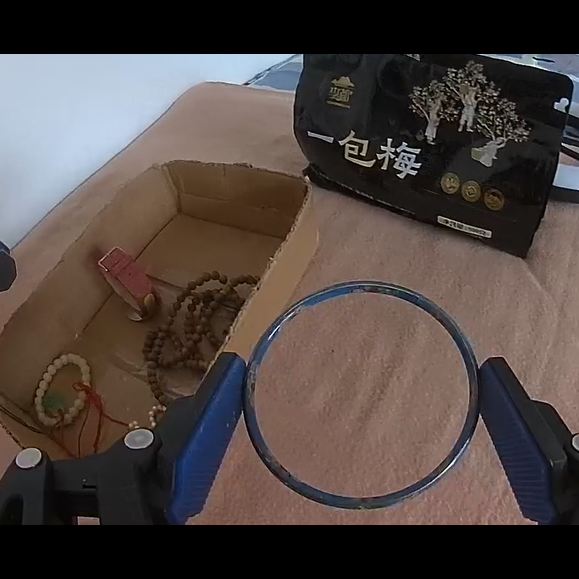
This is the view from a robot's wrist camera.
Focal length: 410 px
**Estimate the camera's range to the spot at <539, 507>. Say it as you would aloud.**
Six centimetres

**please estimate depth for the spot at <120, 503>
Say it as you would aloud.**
Six centimetres

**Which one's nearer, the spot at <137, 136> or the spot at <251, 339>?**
The spot at <251, 339>

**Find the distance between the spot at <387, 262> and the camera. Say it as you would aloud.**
Thirty-two centimetres

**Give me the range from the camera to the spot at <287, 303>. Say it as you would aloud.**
Thirty-one centimetres

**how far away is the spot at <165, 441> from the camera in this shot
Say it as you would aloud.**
Eight centimetres

